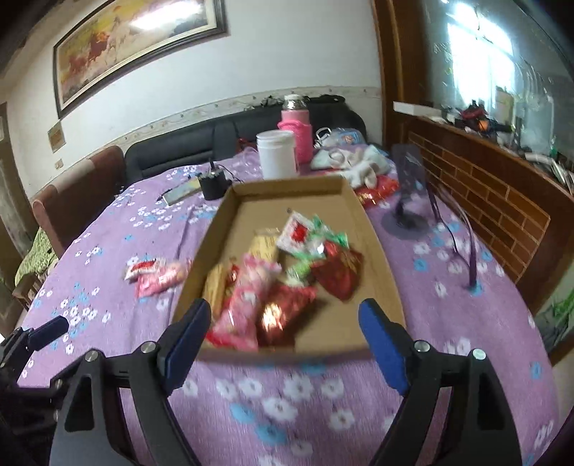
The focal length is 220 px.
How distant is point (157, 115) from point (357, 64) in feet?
5.540

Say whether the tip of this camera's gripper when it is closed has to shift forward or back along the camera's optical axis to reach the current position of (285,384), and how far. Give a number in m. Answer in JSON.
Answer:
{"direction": "forward", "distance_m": 0.031}

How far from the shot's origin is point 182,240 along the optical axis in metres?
0.340

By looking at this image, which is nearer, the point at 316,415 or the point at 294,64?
the point at 316,415

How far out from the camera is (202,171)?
609 mm

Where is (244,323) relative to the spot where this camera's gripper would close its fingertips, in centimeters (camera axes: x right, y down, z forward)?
(-3.5, 3.2, 4.4)

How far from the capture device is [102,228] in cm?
43.7

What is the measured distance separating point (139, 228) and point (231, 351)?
39.4 cm

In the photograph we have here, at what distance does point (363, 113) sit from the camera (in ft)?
4.966

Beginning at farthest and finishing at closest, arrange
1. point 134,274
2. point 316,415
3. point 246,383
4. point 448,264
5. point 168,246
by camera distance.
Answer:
point 168,246, point 134,274, point 448,264, point 246,383, point 316,415

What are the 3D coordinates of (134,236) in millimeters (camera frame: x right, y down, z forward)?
(-313, -9, 383)

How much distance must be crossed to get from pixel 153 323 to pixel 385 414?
0.262 meters

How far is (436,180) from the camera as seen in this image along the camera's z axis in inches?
35.11

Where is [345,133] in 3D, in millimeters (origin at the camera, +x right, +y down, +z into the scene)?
(340, -609, 1109)

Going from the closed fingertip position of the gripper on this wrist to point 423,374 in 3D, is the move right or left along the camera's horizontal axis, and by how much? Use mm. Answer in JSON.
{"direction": "right", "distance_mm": 46}

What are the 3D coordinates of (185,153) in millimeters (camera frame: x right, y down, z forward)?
(-715, -626, 1379)

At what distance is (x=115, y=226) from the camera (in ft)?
1.447

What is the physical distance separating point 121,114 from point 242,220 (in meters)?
1.972

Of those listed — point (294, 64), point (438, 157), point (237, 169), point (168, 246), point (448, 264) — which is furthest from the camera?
point (294, 64)

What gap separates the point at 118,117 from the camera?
130.0 centimetres

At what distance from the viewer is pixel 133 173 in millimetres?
1366

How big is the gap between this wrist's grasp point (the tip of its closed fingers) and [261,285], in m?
0.076

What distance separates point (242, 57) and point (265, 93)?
0.369m

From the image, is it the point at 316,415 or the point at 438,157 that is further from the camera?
the point at 438,157

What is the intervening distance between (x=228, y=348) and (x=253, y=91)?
174.8 cm

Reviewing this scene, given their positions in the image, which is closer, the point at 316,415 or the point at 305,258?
the point at 316,415

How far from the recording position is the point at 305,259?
24.5cm
